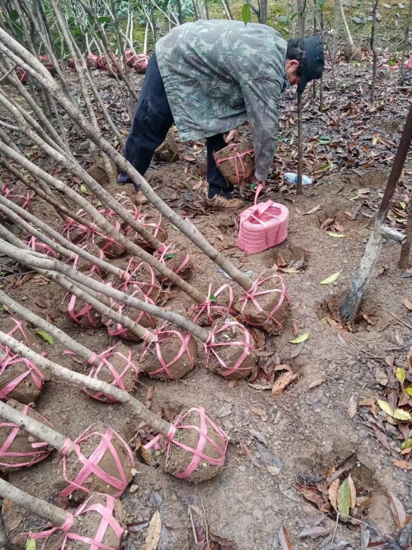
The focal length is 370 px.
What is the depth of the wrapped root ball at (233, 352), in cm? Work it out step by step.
Endpoints: (230, 317), (230, 379)
Actual size ≈ 35.3 cm
Size in pixels = 379 − 317 = 62 px
Depth = focal length × actual size / size in pixels = 370 × 35.3 / 62 = 210.7 cm
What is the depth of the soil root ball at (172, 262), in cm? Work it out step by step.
Endpoints: (155, 271), (191, 271)
Actual size ≈ 26.8 cm
Size in pixels = 191 − 155 = 36 px
Depth = focal length × actual size / size in pixels = 370 × 26.8 / 36 = 275.4 cm
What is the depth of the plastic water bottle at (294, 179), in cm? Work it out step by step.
Endpoints: (283, 175), (312, 182)
Actual size ≈ 32.5 cm
Size in pixels = √((312 − 283)² + (182 − 175)²) = 30 px
Depth = focal length × actual size / size in pixels = 370 × 32.5 / 30 = 400.8 cm
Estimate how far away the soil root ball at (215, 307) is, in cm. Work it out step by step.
Endpoints: (187, 312), (236, 312)
Actual size ≈ 31.8 cm
Size in pixels = 236 − 187 = 49 px
Depth = focal length × actual size / size in pixels = 370 × 31.8 / 49 = 240.1 cm
